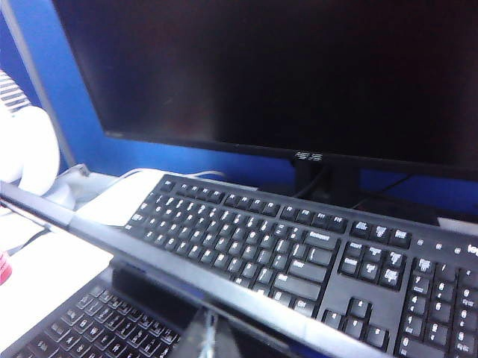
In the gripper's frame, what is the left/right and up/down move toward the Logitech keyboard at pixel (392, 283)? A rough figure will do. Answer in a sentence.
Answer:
Shift 145 millimetres right and 169 millimetres down.
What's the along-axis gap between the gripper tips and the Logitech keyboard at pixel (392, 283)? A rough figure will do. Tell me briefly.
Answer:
Still 162 millimetres.
